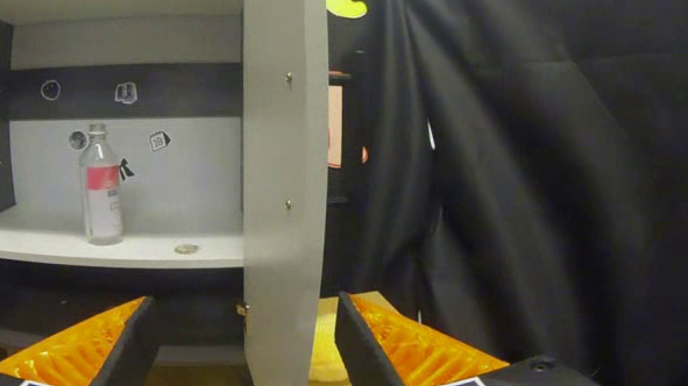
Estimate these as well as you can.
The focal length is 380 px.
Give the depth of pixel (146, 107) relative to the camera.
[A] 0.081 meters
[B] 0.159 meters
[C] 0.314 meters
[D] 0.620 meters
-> D
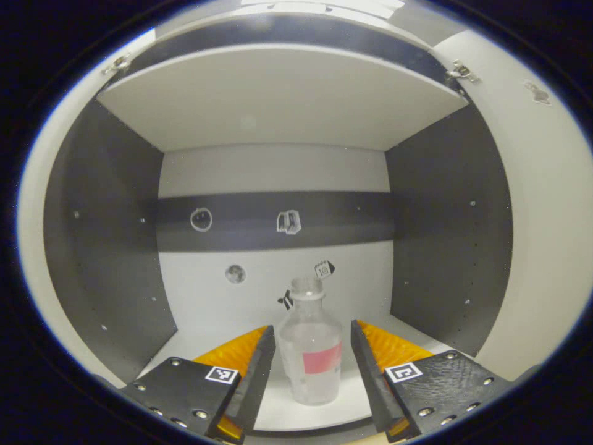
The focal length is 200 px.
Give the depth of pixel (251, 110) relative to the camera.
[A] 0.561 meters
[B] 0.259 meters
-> B
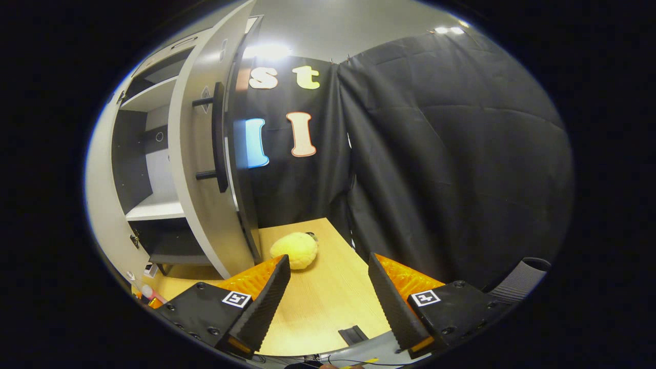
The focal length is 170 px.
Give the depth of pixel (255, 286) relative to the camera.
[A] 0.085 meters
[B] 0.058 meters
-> A
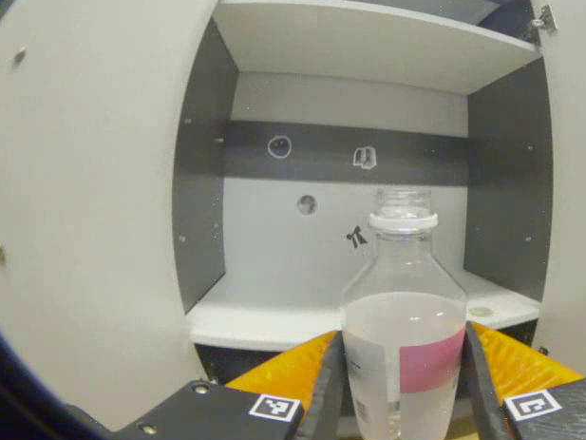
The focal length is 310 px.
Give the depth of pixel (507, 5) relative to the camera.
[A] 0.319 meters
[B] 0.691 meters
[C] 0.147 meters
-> A
